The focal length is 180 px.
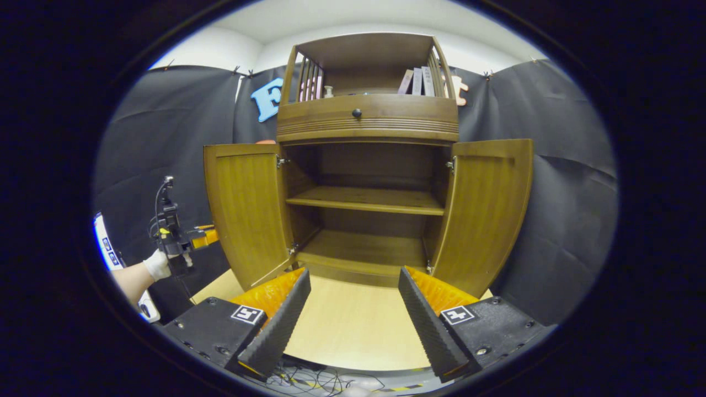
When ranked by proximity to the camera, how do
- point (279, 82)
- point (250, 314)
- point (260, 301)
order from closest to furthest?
1. point (250, 314)
2. point (260, 301)
3. point (279, 82)

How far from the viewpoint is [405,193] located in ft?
2.36

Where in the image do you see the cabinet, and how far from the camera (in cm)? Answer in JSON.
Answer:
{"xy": [366, 119], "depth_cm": 44.3}

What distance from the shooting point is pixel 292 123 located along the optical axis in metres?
0.49

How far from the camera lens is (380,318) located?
0.46 m

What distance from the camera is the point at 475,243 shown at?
286 mm

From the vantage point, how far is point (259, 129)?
3.041 ft

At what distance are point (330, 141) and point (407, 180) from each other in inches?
21.09

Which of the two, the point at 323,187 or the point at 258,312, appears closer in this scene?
the point at 258,312

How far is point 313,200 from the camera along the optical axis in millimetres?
573

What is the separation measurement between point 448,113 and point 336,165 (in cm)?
64.6

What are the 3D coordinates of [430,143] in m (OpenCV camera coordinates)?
(0.210, -0.186, 0.428)

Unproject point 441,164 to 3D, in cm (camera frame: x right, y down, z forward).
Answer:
(30.6, -15.4, 55.2)

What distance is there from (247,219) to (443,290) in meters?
0.50

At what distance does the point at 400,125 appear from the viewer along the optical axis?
42.7 centimetres

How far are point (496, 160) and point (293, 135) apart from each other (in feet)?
1.76

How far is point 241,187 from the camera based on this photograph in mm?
399

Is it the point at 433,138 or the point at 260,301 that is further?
the point at 433,138
